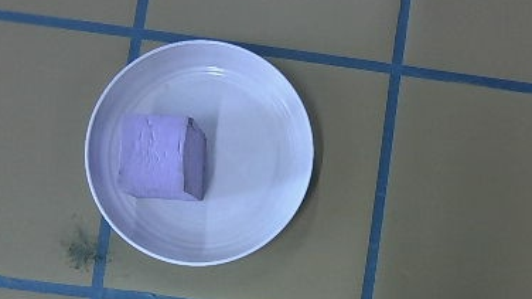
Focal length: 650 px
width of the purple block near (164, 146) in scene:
0.072 m.
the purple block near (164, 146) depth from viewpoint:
0.533 m.
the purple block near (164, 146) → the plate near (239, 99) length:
0.097 m.
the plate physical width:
0.199 m.
